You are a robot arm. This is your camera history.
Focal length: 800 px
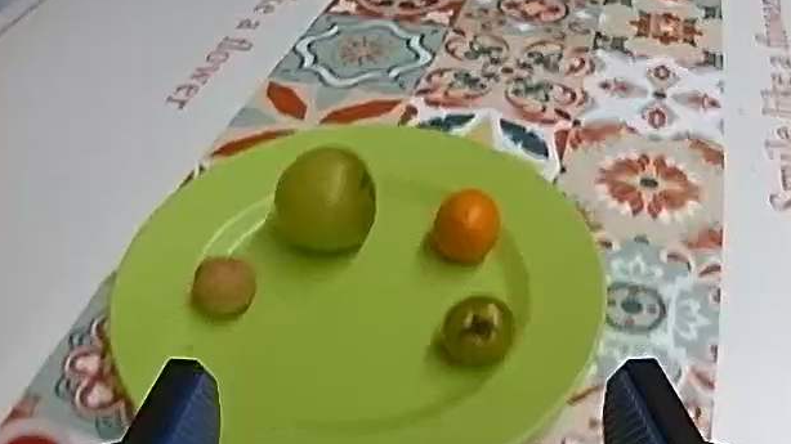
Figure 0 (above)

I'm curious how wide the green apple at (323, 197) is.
47 mm
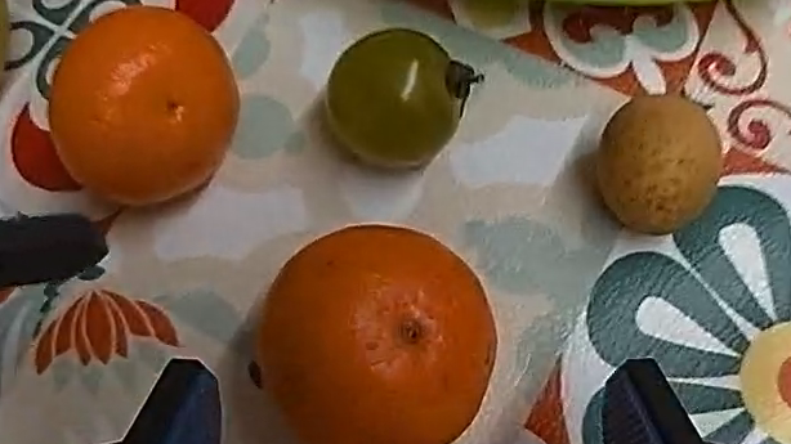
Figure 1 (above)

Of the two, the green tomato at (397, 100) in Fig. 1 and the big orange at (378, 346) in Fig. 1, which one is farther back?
the green tomato
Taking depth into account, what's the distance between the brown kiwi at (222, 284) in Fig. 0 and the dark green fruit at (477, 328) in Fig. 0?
111 mm
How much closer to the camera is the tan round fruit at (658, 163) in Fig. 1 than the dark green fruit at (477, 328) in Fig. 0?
167 mm
